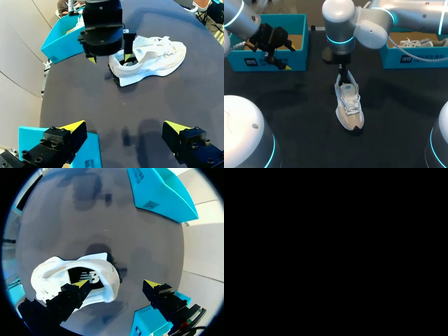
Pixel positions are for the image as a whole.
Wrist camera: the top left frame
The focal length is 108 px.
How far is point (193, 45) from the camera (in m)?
0.40
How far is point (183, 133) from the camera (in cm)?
7.2
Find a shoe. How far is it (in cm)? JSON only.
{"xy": [155, 58], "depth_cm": 30.3}
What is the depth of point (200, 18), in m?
1.53
